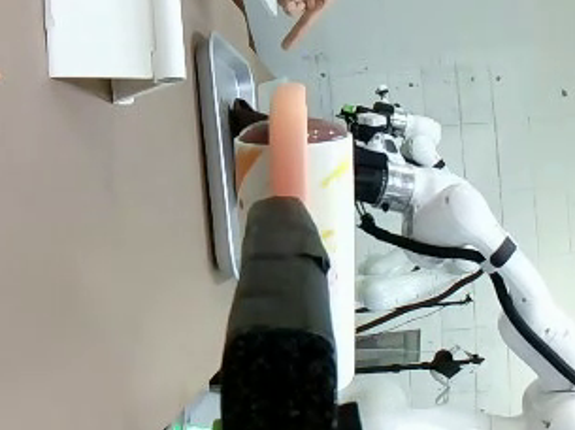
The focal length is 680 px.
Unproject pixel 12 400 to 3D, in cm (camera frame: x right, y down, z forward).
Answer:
(-17.5, 11.9, 40.3)

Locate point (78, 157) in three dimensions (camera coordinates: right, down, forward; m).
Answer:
(-0.169, -0.047, 0.536)

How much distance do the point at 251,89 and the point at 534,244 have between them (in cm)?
321.8

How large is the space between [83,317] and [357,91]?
151.47 inches

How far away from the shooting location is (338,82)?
4.25 m

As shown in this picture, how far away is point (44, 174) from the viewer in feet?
1.55

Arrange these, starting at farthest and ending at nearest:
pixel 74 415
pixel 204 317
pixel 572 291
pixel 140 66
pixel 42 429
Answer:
pixel 572 291 > pixel 204 317 > pixel 140 66 > pixel 74 415 > pixel 42 429

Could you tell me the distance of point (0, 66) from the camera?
42.2cm

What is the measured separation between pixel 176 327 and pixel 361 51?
369.6cm

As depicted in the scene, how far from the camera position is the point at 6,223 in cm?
41.6

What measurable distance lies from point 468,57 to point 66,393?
397.6 centimetres

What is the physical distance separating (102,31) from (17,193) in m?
0.15

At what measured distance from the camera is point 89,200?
55.1 cm

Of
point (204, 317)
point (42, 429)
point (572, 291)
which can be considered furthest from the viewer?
point (572, 291)

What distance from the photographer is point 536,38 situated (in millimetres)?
3978

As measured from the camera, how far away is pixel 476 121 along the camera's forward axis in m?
4.08

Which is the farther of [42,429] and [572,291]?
[572,291]

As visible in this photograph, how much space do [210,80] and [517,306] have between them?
580 millimetres

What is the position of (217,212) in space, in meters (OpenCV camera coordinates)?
(-0.095, -0.004, 0.932)

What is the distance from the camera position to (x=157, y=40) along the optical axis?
1.727ft

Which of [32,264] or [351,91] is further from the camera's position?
[351,91]

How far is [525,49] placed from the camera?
13.122ft

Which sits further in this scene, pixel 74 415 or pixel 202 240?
pixel 202 240
